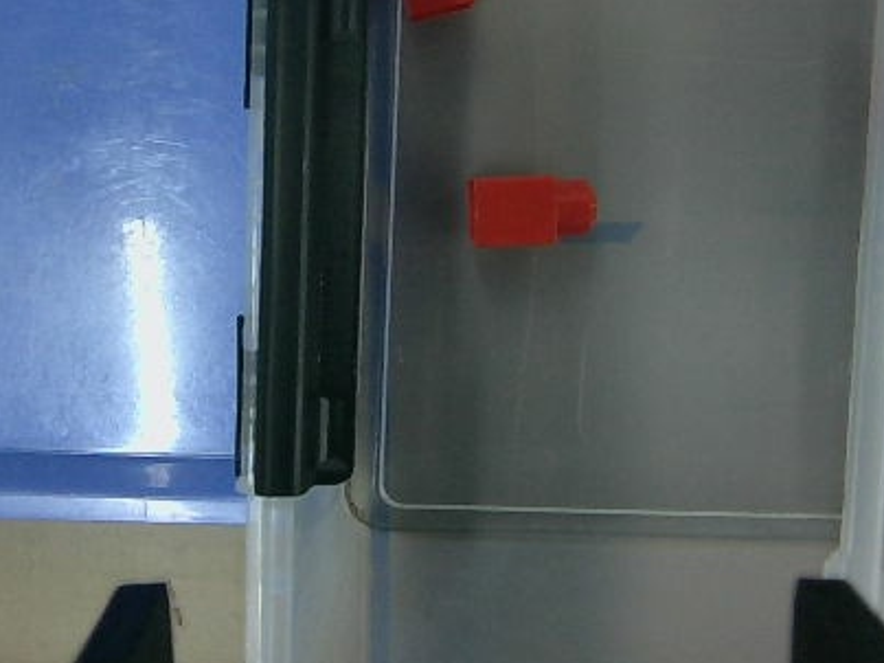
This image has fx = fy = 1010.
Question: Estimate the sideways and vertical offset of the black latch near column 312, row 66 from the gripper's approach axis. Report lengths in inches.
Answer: left by 1.7 in and up by 3.6 in

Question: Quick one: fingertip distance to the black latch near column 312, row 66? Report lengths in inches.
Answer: around 7.7 in

